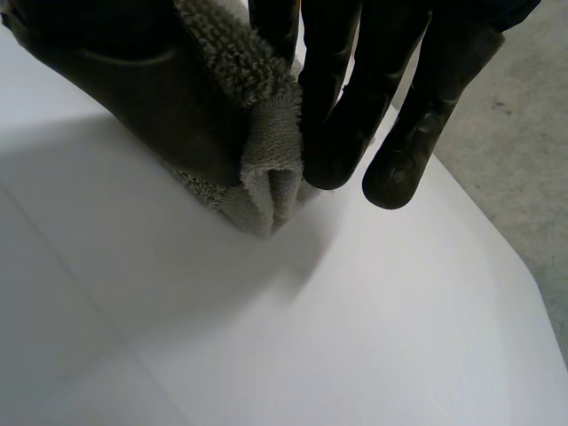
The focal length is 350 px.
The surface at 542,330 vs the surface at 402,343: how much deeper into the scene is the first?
20.7 centimetres
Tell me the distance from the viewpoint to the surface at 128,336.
9.1 centimetres
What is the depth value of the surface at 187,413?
8.9 centimetres
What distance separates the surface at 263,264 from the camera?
13.8 centimetres
